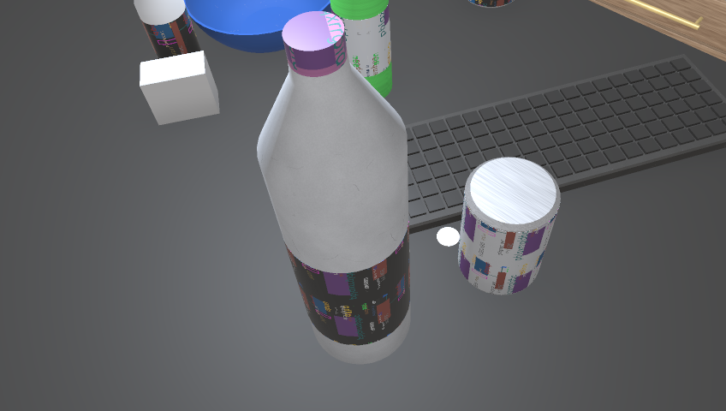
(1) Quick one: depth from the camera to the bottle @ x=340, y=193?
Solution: The depth is 0.326 m.
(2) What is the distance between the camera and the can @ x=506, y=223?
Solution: Looks like 0.457 m.
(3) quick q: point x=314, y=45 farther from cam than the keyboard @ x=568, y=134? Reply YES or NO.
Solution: NO.
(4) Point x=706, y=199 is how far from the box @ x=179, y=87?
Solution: Somewhere around 0.554 m.
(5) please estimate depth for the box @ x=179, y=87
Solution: Looks like 0.664 m.
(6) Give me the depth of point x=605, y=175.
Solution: Roughly 0.599 m from the viewpoint.
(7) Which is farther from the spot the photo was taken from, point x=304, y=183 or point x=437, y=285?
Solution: Point x=437, y=285 is the farther one.
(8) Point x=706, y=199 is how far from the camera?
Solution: It's roughly 0.588 m from the lens.
